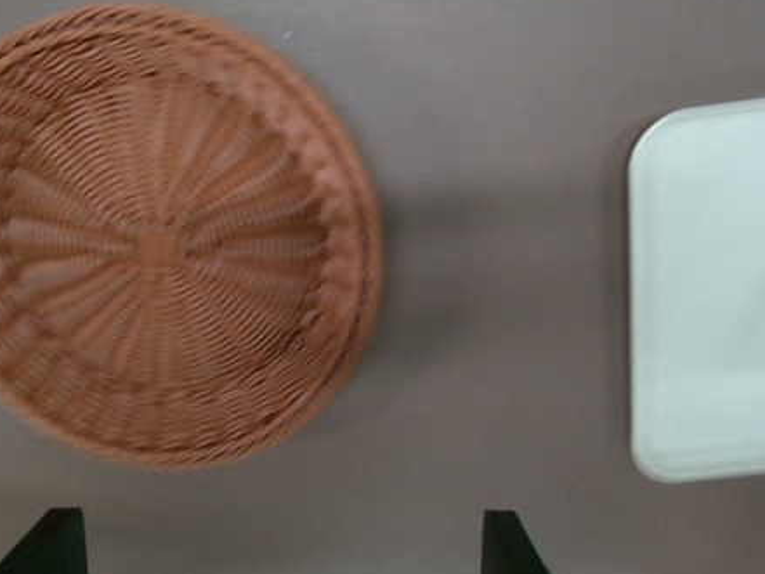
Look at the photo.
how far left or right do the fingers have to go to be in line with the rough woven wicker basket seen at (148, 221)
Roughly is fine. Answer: 11cm to the left.
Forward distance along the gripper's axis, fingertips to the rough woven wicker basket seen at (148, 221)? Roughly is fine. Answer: 30cm.
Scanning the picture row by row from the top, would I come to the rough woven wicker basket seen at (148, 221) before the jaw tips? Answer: Yes.
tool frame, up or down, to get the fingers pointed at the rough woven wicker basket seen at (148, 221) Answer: Up.
